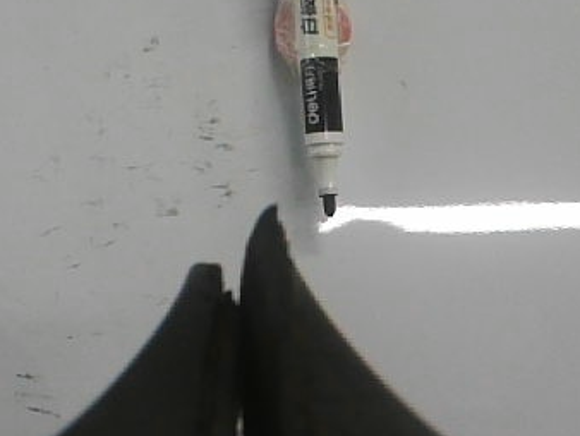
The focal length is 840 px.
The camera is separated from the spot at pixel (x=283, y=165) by 319 millimeters.
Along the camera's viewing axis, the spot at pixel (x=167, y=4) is 317 millimeters out.
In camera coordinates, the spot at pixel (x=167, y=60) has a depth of 318 millimeters.
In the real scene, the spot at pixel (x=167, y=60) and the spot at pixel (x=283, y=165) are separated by 60 millimeters, point to point.
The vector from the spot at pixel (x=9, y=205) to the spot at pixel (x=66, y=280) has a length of 36 millimeters.
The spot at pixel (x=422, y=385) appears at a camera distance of 321 millimeters.
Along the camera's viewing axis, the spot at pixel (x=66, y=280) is 318 millimeters out.
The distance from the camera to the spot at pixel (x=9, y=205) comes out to 317 millimeters.
